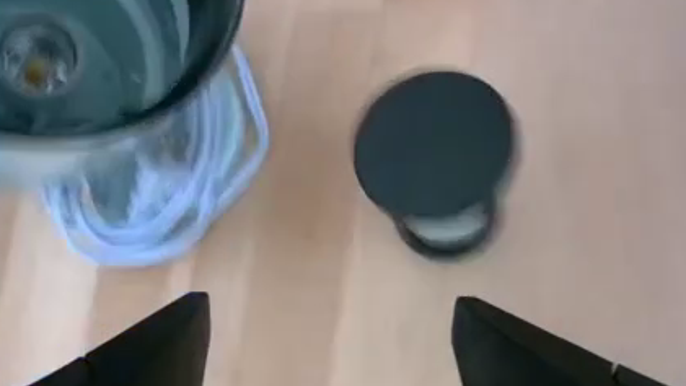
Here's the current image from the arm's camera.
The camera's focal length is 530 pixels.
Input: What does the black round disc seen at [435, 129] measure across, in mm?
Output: 43 millimeters
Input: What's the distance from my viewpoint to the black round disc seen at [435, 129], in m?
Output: 0.151 meters
